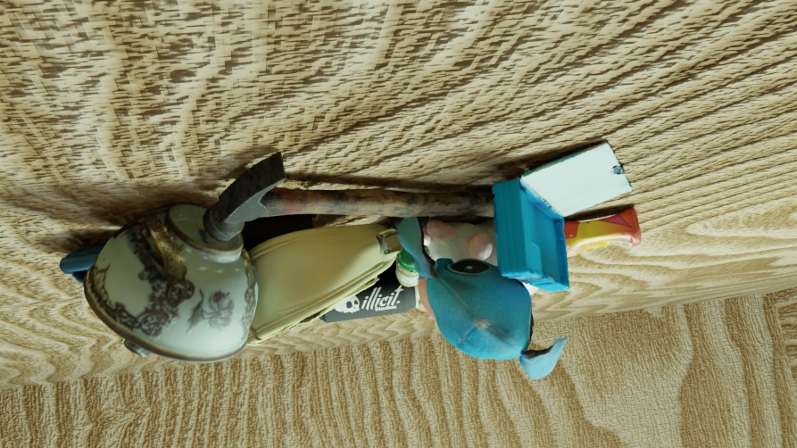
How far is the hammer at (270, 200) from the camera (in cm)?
76.2
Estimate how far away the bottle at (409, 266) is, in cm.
109.5
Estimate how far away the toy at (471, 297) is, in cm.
89.2
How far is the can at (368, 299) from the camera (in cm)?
120.8
